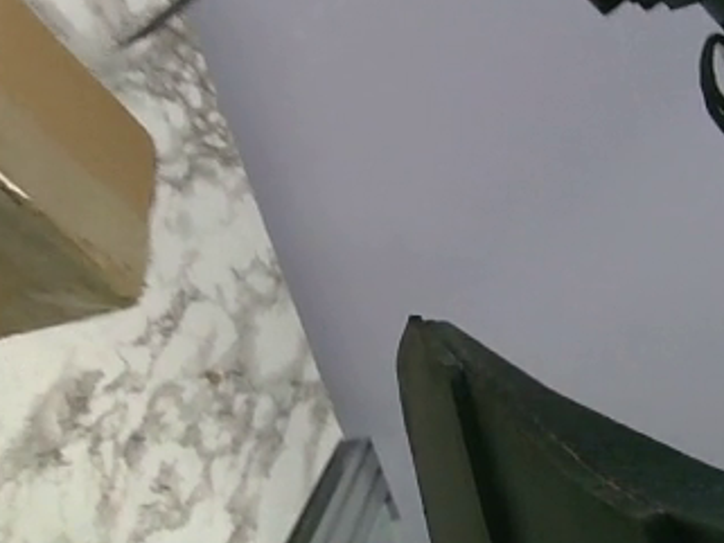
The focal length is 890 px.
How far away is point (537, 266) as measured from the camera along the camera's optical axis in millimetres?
775

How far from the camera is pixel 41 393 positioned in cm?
46.1

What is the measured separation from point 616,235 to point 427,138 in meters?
0.17

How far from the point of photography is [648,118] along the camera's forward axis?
71.6 centimetres

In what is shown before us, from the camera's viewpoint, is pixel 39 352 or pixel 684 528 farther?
pixel 39 352

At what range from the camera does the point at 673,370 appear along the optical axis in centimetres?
77.8

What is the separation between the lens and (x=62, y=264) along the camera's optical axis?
0.23m

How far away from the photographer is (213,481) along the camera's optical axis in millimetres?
607

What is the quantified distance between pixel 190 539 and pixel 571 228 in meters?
0.40

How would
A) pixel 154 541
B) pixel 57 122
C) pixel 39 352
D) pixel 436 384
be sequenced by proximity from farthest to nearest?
pixel 154 541
pixel 39 352
pixel 57 122
pixel 436 384

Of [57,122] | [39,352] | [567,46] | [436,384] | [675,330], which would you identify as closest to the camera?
[436,384]

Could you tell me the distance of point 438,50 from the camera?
731 millimetres

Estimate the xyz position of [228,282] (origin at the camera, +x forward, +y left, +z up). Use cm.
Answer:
(69.4, 10.6, -0.9)

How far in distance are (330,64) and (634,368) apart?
14.24 inches

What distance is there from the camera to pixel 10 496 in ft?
1.39

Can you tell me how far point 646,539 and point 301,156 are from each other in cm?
72.8

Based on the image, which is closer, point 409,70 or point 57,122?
point 57,122

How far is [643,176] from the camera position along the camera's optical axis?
73.1 centimetres

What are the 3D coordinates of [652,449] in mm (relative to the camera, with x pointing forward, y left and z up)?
(97, -29, -18)

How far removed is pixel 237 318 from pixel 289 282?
13.4 cm

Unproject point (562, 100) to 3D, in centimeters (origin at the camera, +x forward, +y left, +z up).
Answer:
(72.5, -15.6, 13.6)

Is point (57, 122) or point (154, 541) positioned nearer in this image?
point (57, 122)

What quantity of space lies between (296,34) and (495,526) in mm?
687
